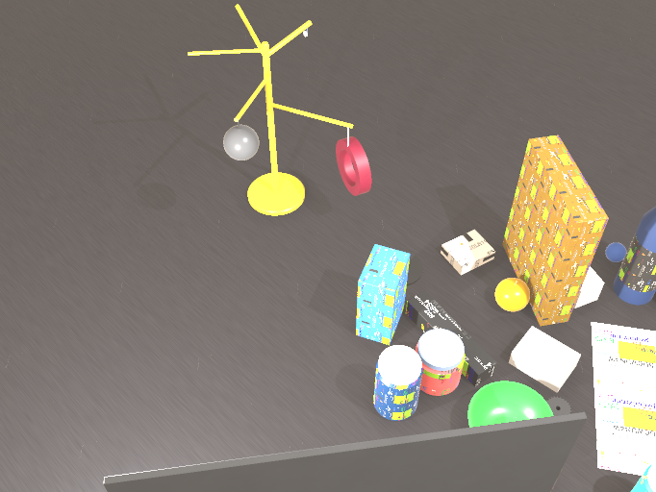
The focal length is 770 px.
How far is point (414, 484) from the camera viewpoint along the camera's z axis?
34.89 inches

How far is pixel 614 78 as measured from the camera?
1940mm

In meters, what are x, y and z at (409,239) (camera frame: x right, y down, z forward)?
(0.168, -0.013, 1.581)

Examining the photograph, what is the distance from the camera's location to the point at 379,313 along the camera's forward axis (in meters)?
1.349

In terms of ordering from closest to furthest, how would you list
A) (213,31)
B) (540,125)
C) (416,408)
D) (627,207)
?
(416,408)
(627,207)
(540,125)
(213,31)

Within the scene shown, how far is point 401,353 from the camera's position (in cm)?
124.6

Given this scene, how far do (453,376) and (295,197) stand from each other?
55.3cm

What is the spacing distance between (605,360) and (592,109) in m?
0.733

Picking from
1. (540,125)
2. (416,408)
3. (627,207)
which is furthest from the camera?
(540,125)

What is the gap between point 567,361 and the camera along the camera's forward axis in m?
1.340

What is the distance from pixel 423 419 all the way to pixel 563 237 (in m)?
0.387

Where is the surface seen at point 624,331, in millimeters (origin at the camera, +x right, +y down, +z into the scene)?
(554, 159, 1429)

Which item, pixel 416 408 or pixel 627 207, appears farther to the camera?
pixel 627 207

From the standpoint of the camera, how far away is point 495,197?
1661 millimetres

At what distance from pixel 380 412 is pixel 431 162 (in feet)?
2.149

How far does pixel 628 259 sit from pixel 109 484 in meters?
1.032

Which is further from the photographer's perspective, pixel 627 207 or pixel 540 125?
pixel 540 125

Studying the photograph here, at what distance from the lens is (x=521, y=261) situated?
4.852 ft

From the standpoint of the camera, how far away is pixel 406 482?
87.9 centimetres

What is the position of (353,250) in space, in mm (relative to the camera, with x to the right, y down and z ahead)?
(52, 9, 1563)

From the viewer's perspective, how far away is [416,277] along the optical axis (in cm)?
151.0

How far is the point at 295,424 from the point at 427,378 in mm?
237
